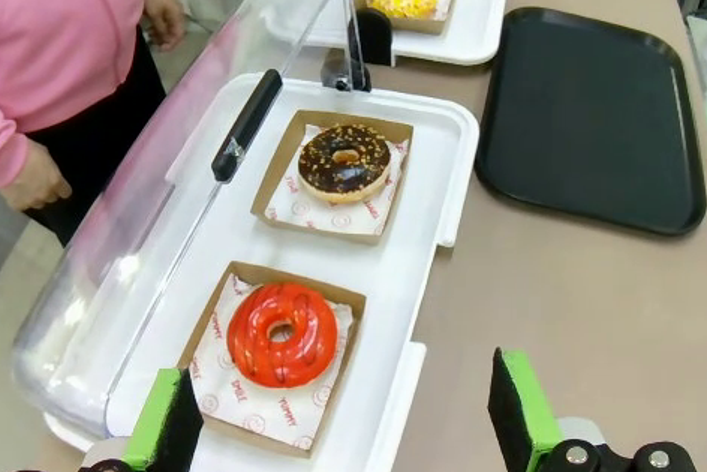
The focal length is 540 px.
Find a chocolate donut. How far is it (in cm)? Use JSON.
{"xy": [346, 162], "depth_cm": 54.1}
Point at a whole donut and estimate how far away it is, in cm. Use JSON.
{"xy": [292, 361], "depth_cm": 41.8}
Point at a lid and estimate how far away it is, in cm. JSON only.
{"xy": [86, 324], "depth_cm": 30.7}
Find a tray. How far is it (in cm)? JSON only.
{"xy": [589, 119], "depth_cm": 56.8}
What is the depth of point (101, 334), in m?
0.304
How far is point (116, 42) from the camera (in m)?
0.719
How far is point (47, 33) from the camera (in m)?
0.616
